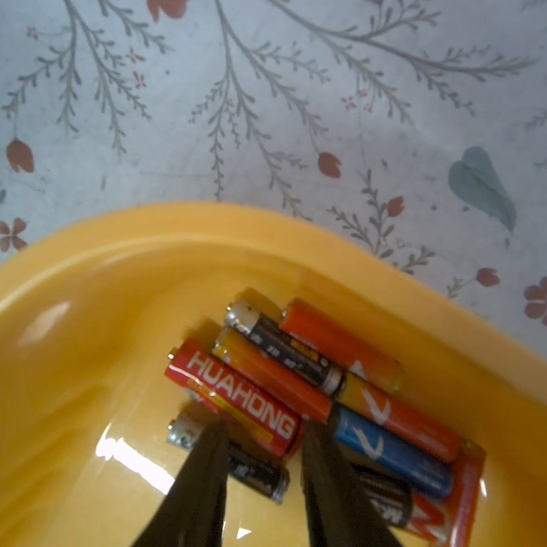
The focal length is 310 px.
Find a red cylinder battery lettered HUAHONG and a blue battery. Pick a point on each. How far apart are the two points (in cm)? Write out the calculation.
Red cylinder battery lettered HUAHONG: pixel (237, 399), depth: about 9.6 cm
Blue battery: pixel (389, 450), depth: about 9.7 cm
Difference in the image plane: about 5.1 cm
Depth difference = 9.7 - 9.6 = 0.1 cm
Straight-line distance = sqrt(difference in the image plane^2 + depth difference^2) = sqrt(5.1^2 + 0.1^2) = 5.1 cm
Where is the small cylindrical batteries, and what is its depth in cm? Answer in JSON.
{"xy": [307, 396], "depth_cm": 9.7}
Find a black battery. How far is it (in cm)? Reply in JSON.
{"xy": [253, 470], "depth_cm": 9.8}
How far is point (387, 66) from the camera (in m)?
0.114
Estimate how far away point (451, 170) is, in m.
0.114
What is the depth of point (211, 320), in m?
0.106
